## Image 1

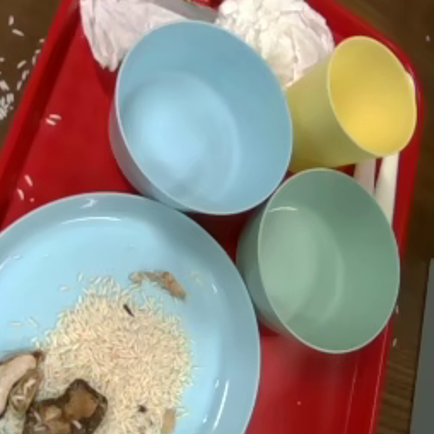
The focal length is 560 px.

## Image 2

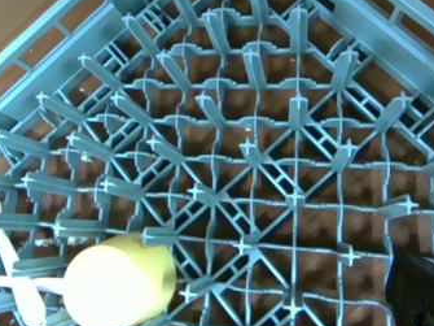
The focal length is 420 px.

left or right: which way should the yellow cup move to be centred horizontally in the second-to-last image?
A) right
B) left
B) left

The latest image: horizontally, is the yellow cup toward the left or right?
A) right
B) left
B) left

